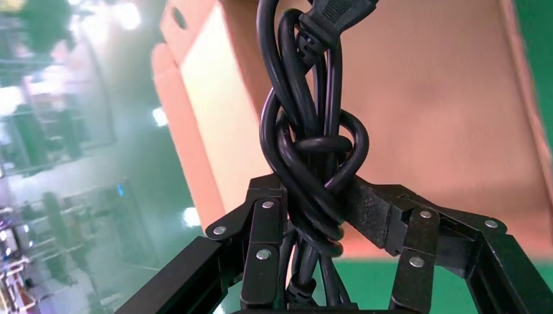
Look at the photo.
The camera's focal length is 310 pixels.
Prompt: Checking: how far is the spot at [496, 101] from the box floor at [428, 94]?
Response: Just about 4.3 centimetres.

